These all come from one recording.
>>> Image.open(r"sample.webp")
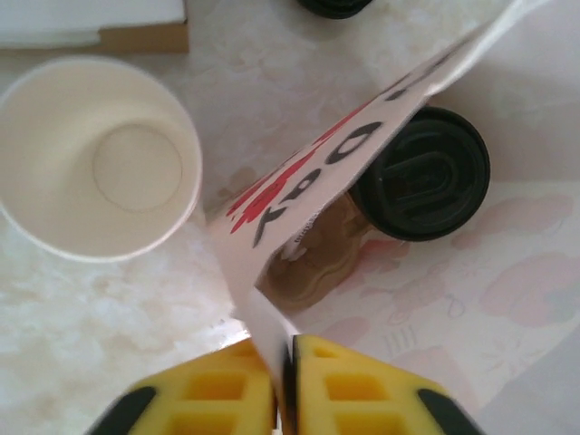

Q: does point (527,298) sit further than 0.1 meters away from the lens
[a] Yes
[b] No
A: [a] Yes
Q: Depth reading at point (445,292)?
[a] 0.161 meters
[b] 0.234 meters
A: [b] 0.234 meters
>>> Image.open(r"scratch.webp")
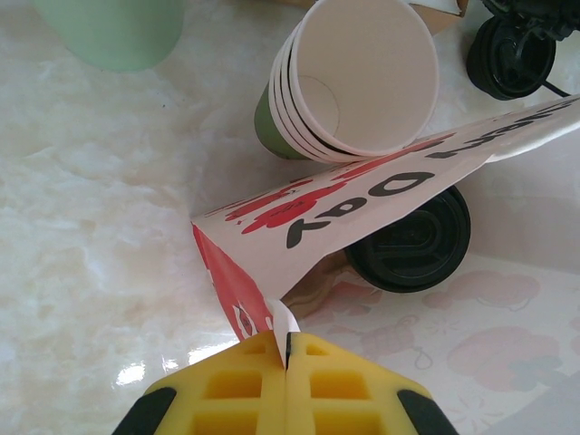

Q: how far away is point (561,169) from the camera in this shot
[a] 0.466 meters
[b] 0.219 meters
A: [b] 0.219 meters
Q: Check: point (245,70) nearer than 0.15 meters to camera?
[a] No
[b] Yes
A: [a] No
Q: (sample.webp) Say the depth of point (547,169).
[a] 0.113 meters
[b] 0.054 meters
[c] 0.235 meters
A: [c] 0.235 meters
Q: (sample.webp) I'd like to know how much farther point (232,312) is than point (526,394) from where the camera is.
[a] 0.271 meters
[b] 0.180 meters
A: [b] 0.180 meters
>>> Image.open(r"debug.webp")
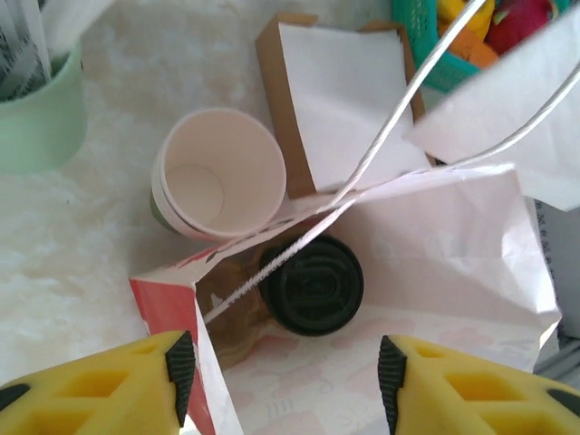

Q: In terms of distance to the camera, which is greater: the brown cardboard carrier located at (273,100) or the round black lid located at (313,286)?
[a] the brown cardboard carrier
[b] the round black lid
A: [a] the brown cardboard carrier
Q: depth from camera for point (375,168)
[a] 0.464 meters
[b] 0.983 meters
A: [a] 0.464 meters
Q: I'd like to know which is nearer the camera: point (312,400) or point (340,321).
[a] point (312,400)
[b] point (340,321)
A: [a] point (312,400)
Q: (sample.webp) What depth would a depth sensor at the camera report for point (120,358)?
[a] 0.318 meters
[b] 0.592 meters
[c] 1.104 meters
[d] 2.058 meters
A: [a] 0.318 meters
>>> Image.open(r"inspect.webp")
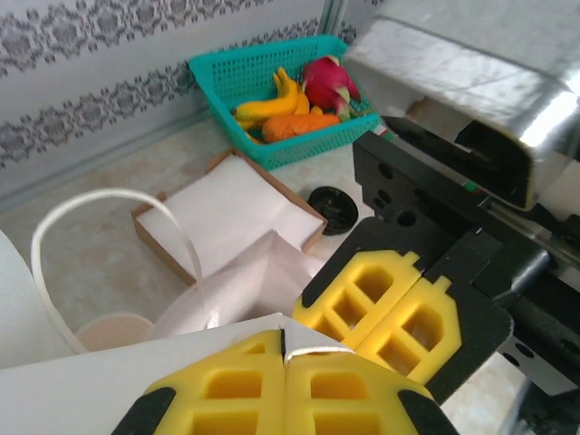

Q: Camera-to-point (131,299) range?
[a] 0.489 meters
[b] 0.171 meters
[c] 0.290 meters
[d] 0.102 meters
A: [a] 0.489 meters
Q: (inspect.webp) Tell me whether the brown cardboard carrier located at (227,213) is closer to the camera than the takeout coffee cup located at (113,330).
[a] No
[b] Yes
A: [a] No
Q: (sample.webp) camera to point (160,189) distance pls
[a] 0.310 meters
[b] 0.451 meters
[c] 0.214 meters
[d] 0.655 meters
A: [a] 0.310 meters
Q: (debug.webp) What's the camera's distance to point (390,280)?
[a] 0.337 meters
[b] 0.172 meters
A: [a] 0.337 meters
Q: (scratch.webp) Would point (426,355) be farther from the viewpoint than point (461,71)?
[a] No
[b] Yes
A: [a] No
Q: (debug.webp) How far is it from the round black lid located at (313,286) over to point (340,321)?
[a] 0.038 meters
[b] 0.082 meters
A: [a] 0.038 meters
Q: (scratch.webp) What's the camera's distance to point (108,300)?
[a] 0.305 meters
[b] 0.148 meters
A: [a] 0.305 meters
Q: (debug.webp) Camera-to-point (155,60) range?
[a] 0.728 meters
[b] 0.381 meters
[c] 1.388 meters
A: [b] 0.381 meters
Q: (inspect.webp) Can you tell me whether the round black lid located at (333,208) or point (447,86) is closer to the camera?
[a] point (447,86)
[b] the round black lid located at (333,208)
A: [a] point (447,86)
